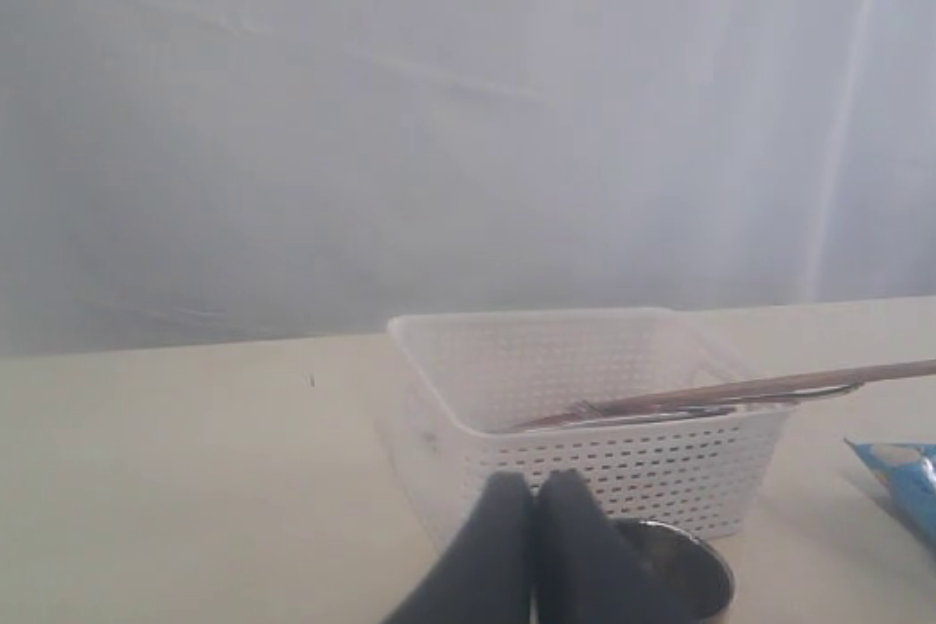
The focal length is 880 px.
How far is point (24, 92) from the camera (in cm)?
70.3
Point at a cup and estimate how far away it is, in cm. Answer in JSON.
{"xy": [688, 565], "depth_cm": 38.2}
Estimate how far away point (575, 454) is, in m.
0.468
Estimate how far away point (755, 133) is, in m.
1.038
